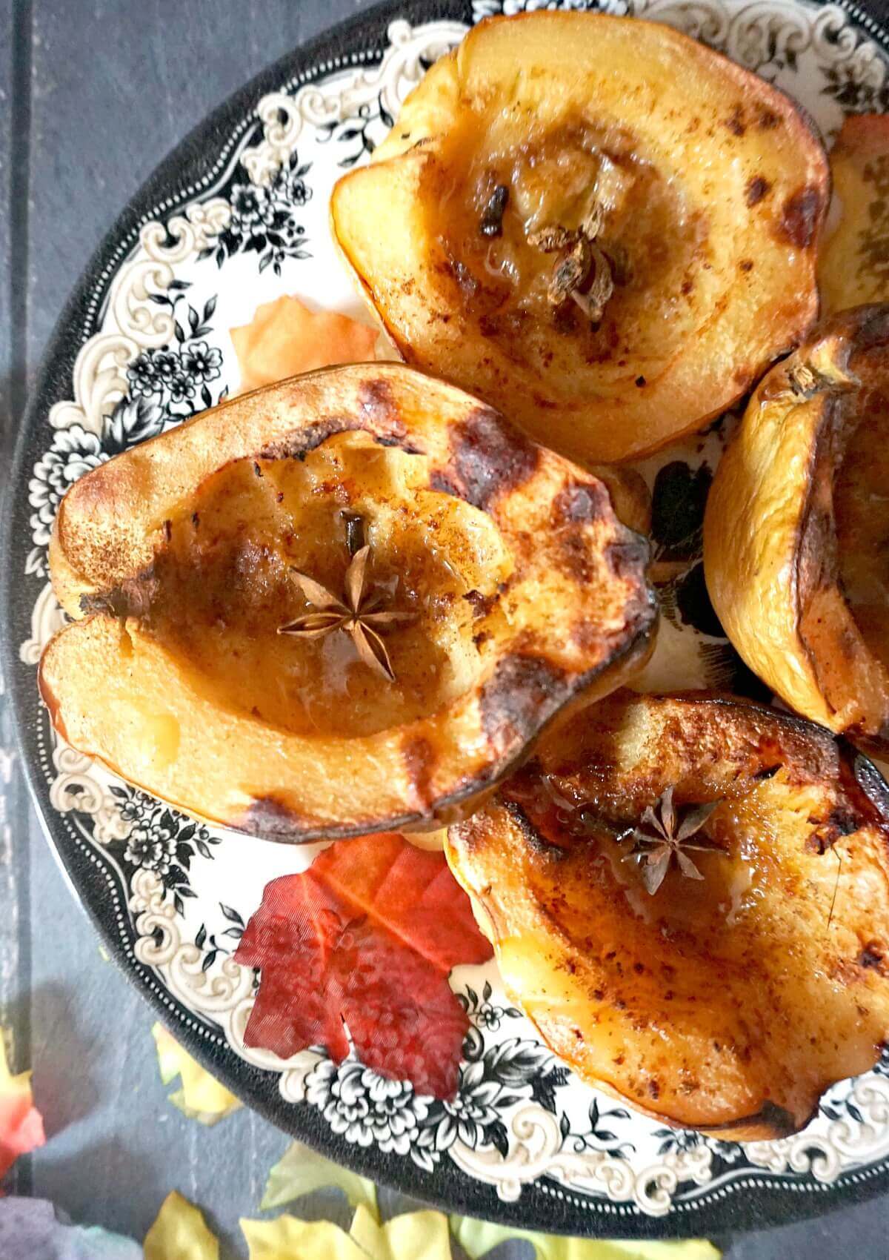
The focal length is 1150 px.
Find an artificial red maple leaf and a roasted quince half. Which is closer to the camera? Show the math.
Artificial red maple leaf: at (365, 960), depth ≈ 23.9 cm
Roasted quince half: at (338, 605), depth ≈ 20.8 cm
Depths: 20.8 < 23.9
Closer: roasted quince half
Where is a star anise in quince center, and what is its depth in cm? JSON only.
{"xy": [349, 615], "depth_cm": 20.7}
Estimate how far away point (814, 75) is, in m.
0.216
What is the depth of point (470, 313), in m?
0.208
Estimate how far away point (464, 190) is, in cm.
21.2
